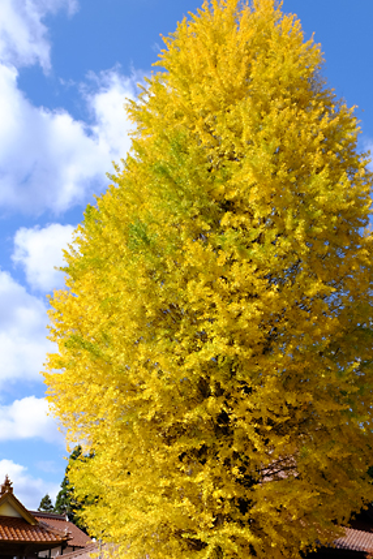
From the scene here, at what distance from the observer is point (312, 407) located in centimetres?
1402

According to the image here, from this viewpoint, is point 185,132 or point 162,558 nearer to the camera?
point 162,558

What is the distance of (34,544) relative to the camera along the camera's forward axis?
24.9 m

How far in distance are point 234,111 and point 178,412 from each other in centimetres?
731

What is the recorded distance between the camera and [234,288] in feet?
42.7

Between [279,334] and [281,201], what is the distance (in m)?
3.03

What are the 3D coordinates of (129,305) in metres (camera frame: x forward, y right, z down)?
(13.85, -1.29, 0.59)

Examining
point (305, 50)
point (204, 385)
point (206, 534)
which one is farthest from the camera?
point (305, 50)

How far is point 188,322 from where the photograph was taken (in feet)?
45.1

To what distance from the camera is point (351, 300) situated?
48.3ft

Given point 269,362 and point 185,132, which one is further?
point 185,132

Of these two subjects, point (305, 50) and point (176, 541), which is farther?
point (305, 50)

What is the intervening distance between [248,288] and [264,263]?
2.17 ft

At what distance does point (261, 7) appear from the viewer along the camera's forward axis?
18064 mm

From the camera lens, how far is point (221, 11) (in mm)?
17726

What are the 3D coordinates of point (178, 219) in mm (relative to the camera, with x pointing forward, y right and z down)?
(14373, -203, -1373)

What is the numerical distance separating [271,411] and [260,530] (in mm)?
2741

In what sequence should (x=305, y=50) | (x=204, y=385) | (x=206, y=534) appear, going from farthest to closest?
(x=305, y=50), (x=204, y=385), (x=206, y=534)

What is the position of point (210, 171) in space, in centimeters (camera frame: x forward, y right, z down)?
(1614, 61, -276)

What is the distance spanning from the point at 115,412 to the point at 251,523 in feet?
13.0

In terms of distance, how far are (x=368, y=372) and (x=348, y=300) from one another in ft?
5.76

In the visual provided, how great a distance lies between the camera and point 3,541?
24.2 m

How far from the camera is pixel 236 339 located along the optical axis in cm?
1290
